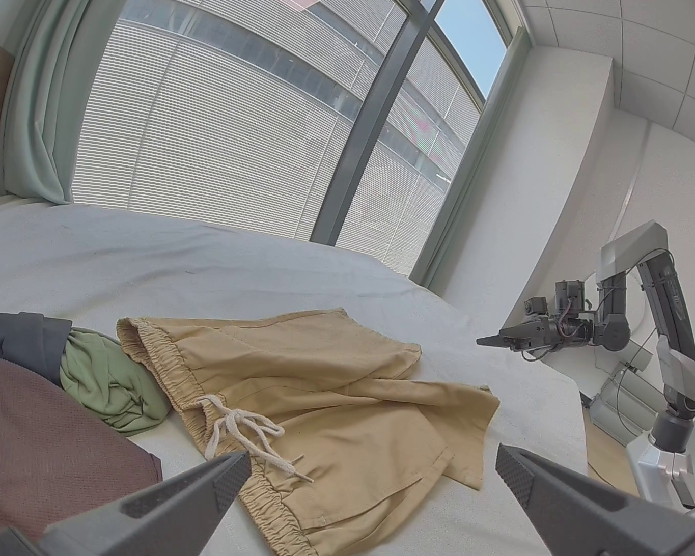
When you look at this photo, can you tell me which of the two, the spot at (182, 287) or the spot at (226, 342), is positioned farther away from the camera that took it? the spot at (182, 287)
From the camera's point of view, how much farther is the spot at (411, 160) than the spot at (306, 543)? [inches] 65.1 inches
Is it the spot at (259, 124) or the spot at (377, 173) that's farther from the camera? the spot at (377, 173)
Depth estimate for the spot at (494, 390), please. [inches] 20.8 inches
